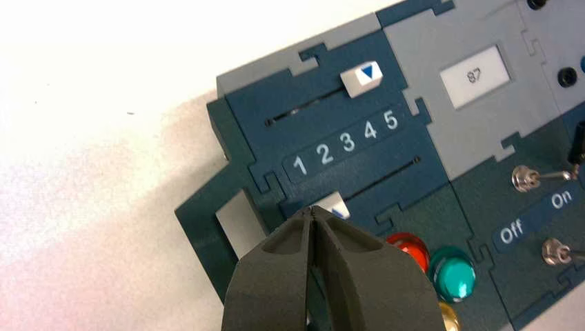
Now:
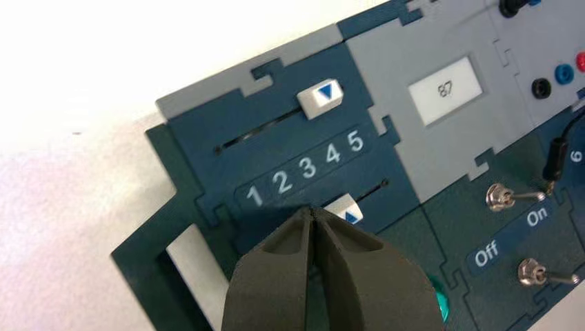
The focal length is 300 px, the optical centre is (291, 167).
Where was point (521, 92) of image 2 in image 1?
[548, 80]
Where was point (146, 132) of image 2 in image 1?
[207, 105]
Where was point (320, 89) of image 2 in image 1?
[362, 70]
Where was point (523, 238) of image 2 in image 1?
[548, 219]
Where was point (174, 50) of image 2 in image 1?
[217, 40]
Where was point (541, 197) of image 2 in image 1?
[567, 177]
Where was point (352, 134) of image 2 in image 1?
[387, 113]
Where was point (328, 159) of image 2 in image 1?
[366, 135]
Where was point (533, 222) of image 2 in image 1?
[558, 204]
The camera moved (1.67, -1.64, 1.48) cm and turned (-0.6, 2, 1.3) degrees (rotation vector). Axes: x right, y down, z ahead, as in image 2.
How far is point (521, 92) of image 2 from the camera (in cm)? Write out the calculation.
Match in image 1: (548, 80)
Lens distortion: small
With the camera's turn undone = (548, 80) rotated by (0.6, -2, -1.3) degrees = (529, 74)
Parallax in y = 74 − 92 = -18 px
Pixels from centre = 74 − 167 = -93 px
Depth = (focal length × move down − pixels from centre × move ahead) / parallax = (300 × (-1.64) − (-93) × 1.48) / (-18) = (-492 − (-137.64)) / (-18) = -354.36 / (-18) = 19.7 cm
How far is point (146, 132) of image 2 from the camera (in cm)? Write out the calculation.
Match in image 1: (207, 105)
Lens distortion: small
With the camera's turn undone = (207, 105) rotated by (0.6, -2, -1.3) degrees = (194, 103)
Parallax in x = 194 − 146 = 48 px
Pixels from centre = 194 − 291 = -97 px
Depth = (focal length × move right − pixels from centre × move ahead) / parallax = (300 × 1.67 − (-97) × 1.48) / 48 = (501 − (-143.56)) / 48 = 644.56 / 48 = 13.4 cm
